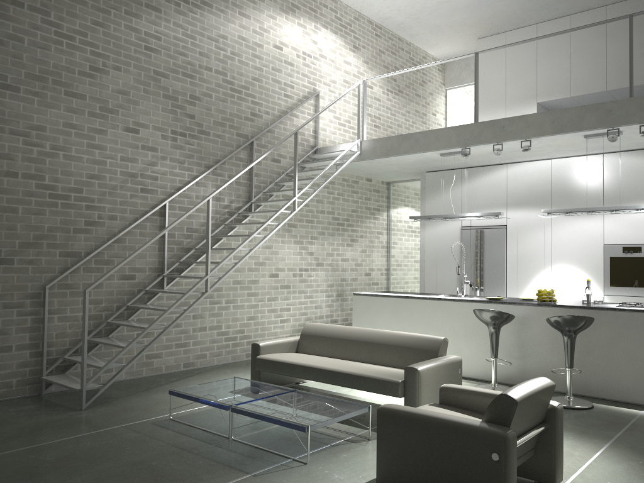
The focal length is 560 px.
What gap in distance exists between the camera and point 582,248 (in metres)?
7.89

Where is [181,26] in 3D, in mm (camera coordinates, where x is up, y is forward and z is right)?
(2785, 7211, -1817)

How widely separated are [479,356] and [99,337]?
4490 millimetres

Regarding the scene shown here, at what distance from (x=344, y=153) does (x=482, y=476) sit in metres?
5.95

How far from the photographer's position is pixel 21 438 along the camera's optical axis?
4.38m

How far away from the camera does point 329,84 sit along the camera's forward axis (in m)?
9.52

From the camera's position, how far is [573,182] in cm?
800

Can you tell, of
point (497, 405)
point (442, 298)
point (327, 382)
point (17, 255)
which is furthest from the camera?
point (442, 298)

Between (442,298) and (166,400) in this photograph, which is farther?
(442,298)

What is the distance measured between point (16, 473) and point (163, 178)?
404 centimetres

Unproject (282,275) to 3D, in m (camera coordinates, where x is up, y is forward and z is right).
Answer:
(-0.53, 8.57, -0.61)

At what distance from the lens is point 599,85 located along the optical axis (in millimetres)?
9813

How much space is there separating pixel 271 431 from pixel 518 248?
533 cm

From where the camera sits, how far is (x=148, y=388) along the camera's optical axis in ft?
20.2

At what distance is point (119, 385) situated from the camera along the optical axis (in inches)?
246

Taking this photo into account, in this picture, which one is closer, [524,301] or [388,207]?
[524,301]

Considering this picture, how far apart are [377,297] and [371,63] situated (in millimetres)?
4895

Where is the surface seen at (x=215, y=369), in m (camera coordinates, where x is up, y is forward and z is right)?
(-1.67, 7.28, -1.39)

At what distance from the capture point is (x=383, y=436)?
3385mm

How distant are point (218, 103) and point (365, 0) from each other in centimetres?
381

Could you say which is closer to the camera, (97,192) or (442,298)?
(97,192)

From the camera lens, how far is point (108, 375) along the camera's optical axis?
251 inches

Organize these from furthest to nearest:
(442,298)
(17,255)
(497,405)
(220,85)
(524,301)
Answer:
(220,85) > (442,298) > (524,301) > (17,255) > (497,405)
